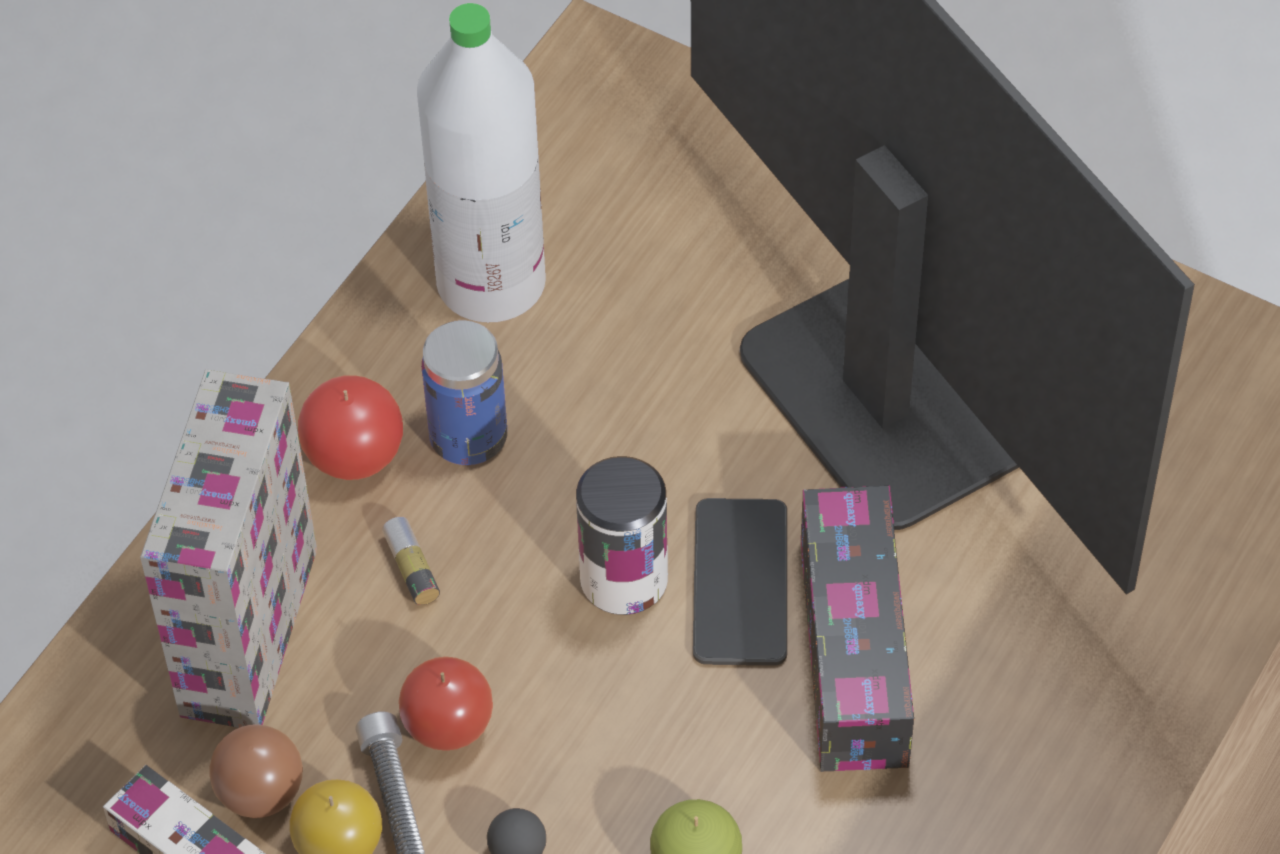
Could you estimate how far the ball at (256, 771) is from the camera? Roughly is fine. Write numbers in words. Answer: Two hundred forty centimetres.
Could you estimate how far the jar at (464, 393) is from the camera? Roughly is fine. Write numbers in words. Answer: Two hundred fifty-five centimetres.
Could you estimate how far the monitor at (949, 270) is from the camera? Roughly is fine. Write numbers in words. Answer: Two hundred forty-five centimetres.
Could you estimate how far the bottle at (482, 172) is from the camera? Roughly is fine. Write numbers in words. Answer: Two hundred fifty-five centimetres.
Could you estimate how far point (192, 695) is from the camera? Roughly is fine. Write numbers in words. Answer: Two hundred forty-seven centimetres.
